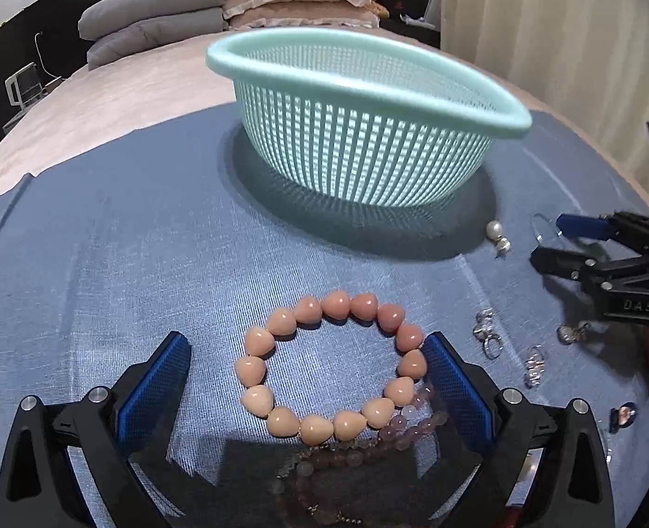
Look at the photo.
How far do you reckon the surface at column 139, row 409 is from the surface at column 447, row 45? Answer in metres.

around 1.778 m

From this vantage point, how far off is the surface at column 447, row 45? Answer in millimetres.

around 1121 mm

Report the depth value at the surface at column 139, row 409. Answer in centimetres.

around 6.2 cm

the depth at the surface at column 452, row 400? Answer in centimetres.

around 8.2 cm

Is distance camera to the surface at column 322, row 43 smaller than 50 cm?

yes

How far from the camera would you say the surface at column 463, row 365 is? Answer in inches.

around 3.3 in

